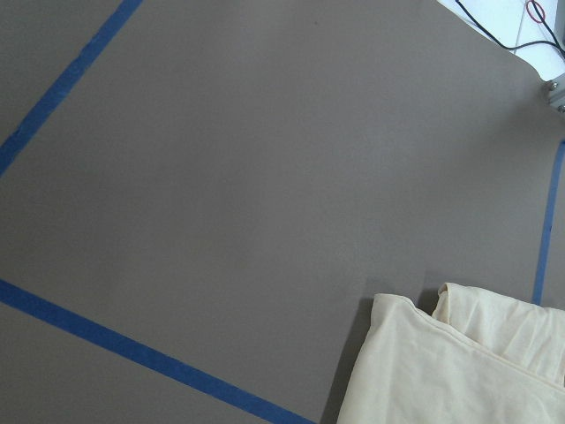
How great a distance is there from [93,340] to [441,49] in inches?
14.76

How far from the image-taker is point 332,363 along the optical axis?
268 millimetres

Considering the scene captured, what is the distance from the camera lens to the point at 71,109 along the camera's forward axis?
249 millimetres

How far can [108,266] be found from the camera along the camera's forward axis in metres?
0.23

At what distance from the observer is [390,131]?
0.34m

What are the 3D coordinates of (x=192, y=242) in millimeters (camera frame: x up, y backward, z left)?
(-17, -255, 56)

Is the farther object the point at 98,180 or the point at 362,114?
the point at 362,114

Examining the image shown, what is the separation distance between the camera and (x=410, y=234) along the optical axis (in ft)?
1.05

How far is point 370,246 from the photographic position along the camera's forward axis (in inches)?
11.90

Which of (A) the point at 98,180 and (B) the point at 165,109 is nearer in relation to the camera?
(A) the point at 98,180

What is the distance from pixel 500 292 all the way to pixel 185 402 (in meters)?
0.26

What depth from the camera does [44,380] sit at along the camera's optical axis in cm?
21.0

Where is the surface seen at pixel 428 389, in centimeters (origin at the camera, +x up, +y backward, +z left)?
(-12.5, -29.1, -10.3)

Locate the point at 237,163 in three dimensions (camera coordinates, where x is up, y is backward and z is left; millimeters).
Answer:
(34, -280, 31)

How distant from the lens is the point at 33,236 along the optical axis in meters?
0.22

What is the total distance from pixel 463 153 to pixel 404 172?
71 millimetres

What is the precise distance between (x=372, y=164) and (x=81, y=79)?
0.21 metres

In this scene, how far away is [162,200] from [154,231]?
21 mm

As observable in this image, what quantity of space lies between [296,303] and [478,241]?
0.17m

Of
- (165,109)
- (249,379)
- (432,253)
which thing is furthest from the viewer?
(432,253)

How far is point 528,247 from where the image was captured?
36.3 centimetres

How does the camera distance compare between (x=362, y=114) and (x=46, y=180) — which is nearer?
(x=46, y=180)

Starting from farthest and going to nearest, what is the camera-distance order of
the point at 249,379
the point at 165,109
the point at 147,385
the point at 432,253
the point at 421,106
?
the point at 421,106 → the point at 432,253 → the point at 165,109 → the point at 249,379 → the point at 147,385
